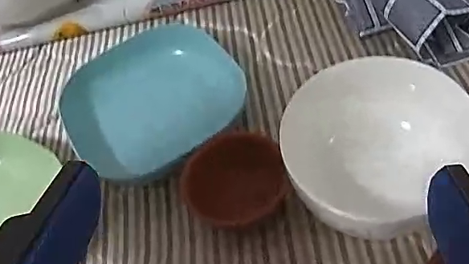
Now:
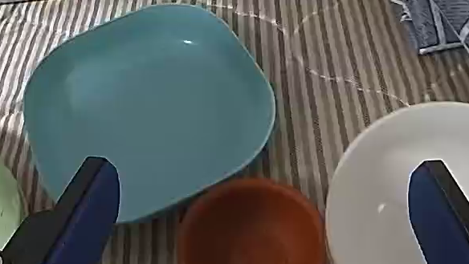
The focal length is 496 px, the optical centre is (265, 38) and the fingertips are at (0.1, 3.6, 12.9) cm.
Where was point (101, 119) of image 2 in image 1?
[118, 115]
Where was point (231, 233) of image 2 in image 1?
[223, 171]
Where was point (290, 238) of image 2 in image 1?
[267, 170]
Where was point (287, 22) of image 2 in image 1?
[256, 29]
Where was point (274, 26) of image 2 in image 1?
[246, 33]
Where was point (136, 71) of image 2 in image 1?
[142, 77]
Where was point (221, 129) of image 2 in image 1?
[208, 110]
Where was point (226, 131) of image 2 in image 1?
[212, 111]
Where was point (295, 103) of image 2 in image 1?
[266, 87]
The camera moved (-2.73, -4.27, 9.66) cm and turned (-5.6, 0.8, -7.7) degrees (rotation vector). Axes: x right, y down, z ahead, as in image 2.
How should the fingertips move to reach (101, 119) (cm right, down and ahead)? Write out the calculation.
Same point in image 1: (118, 115)
Lens distortion: small
Corrected for the turn = (118, 115) rotated by (5.6, -0.8, 7.7) degrees = (106, 46)
Parallax in y = 46 − 119 = -73 px
Pixels from centre = 46 − 38 = 8 px
Depth = (focal length × move down − pixels from centre × move ahead) ÷ parallax = (496 × (-4.27) − 8 × 9.66) ÷ (-73) = (-2117.92 − 77.28) ÷ (-73) = -2195.2 ÷ (-73) = 30.1 cm
Right of the camera ≈ -10.4 cm
Down from the camera ≈ 5.1 cm
Offset = (right, down, depth) − fingertips = (-10.4, 5.1, 30.1) − (0.1, 3.6, 12.9) = (-10.5, 1.5, 17.2) cm
If I closed now, would that point be between the fingertips? no
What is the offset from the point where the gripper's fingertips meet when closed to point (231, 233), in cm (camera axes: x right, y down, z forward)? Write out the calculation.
Same point in image 1: (223, 171)
Lens distortion: noticeable, but triangulation still works here
Corrected for the turn = (223, 171) rotated by (5.6, -0.8, 7.7) degrees = (203, 113)
Parallax in y = 113 − 233 = -120 px
Pixels from centre = 113 − 38 = 75 px
Depth = (focal length × move down − pixels from centre × move ahead) ÷ parallax = (496 × (-4.27) − 75 × 9.66) ÷ (-120) = (-2117.92 − 724.5) ÷ (-120) = -2842.42 ÷ (-120) = 23.7 cm
Right of the camera ≈ -1.7 cm
Down from the camera ≈ 9.8 cm
Offset = (right, down, depth) − fingertips = (-1.7, 9.8, 23.7) − (0.1, 3.6, 12.9) = (-1.8, 6.2, 10.8) cm
If I closed now, would that point be between the fingertips? no
